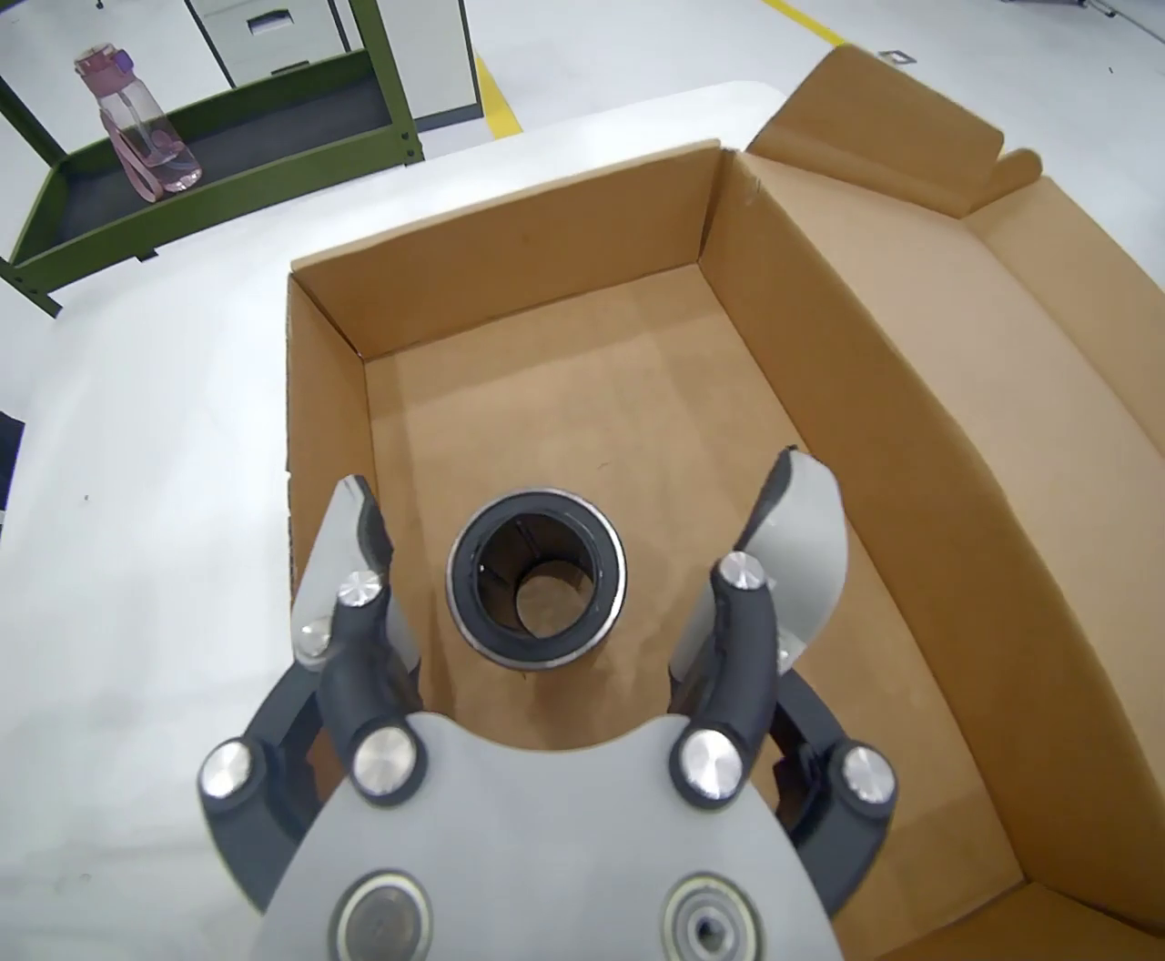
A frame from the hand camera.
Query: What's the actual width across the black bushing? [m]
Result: 0.049 meters
